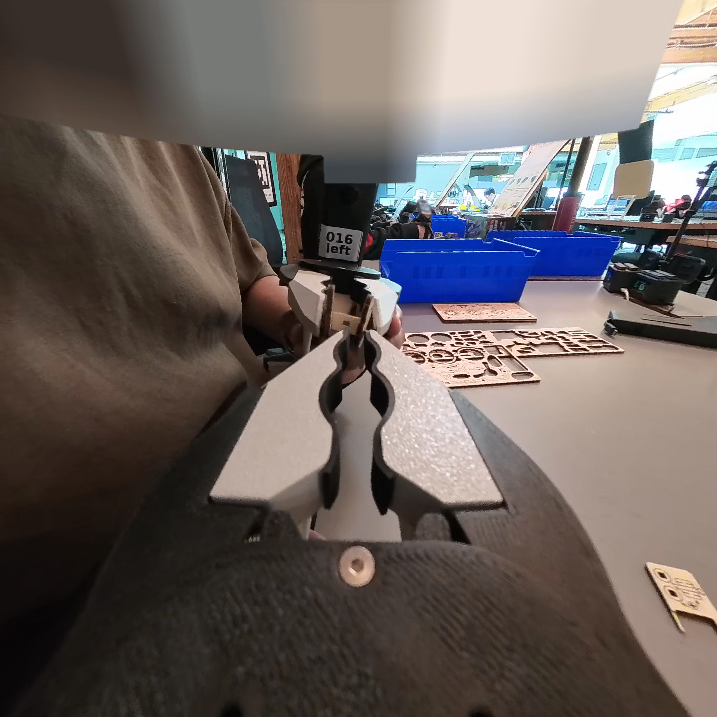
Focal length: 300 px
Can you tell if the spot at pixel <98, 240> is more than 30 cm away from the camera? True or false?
false
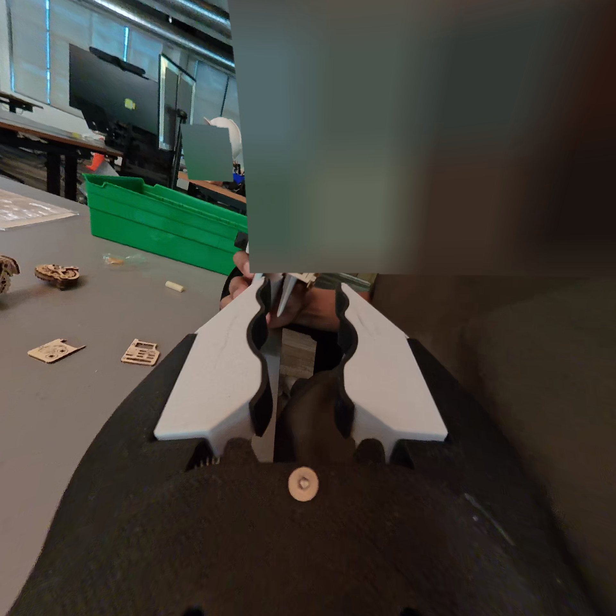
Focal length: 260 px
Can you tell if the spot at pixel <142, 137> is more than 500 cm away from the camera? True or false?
false
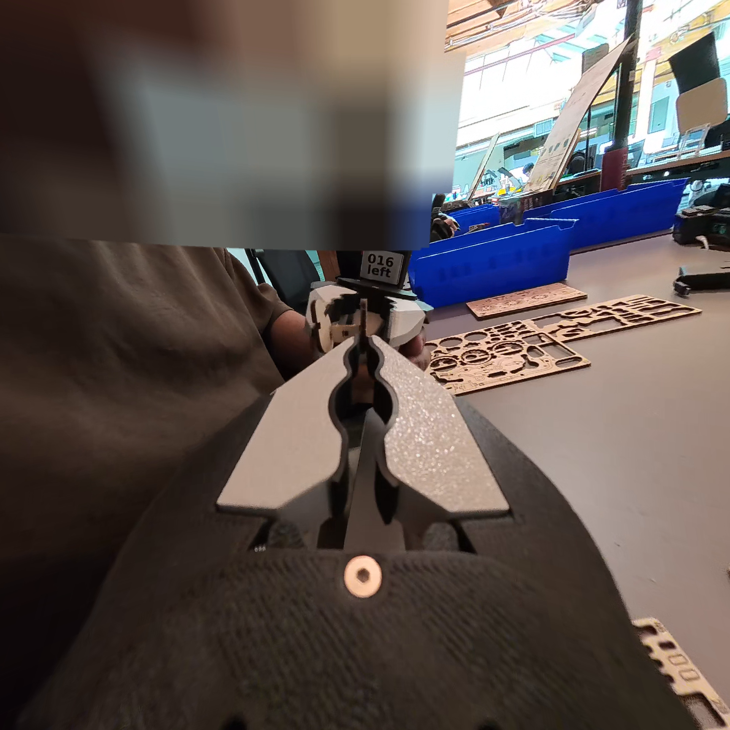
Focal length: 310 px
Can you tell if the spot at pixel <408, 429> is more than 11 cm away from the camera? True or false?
false
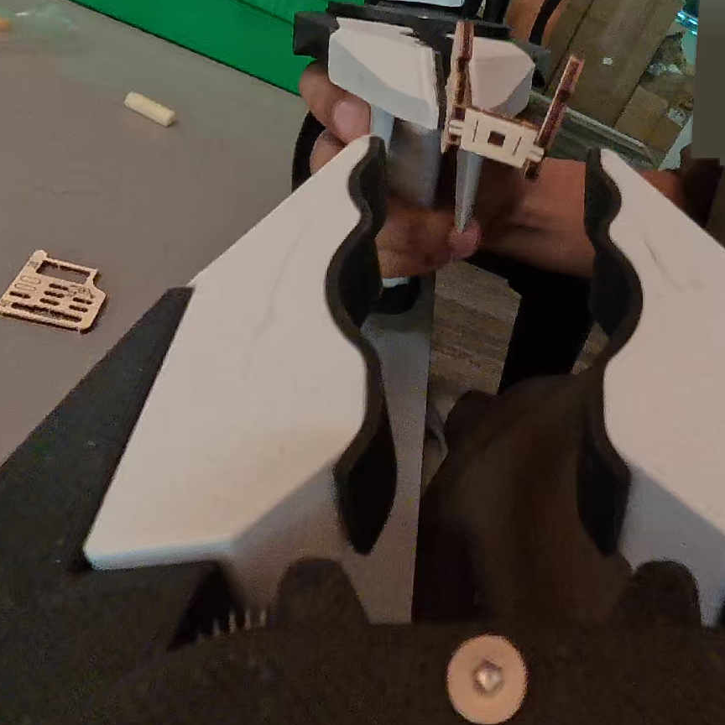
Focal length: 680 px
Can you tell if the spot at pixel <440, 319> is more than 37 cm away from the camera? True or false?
true
